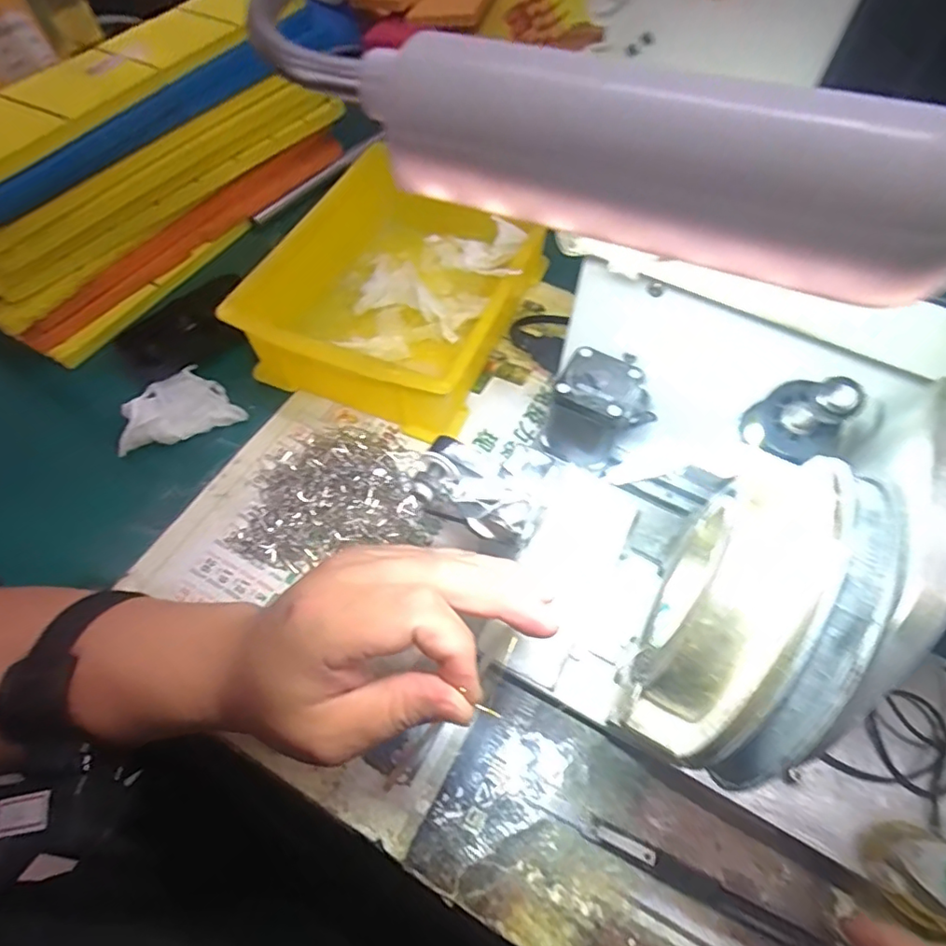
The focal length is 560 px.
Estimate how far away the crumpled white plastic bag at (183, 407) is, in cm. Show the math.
Endpoints: (117, 453), (247, 411)
Physical size ~ 10.1 cm
Size in pixels = sqrt((247 - 117)**2 + (453 - 411)**2) = 137 px
Depth = focal length * physical size / size in pixels = 560 * 10.1 / 137 = 41.3 cm
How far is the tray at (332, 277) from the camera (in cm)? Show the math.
Endpoints: (225, 298), (464, 420)
Physical size ~ 22.0 cm
Size in pixels = sqrt((464 - 225)**2 + (420 - 298)**2) = 268 px
Depth = focal length * physical size / size in pixels = 560 * 22.0 / 268 = 46.0 cm
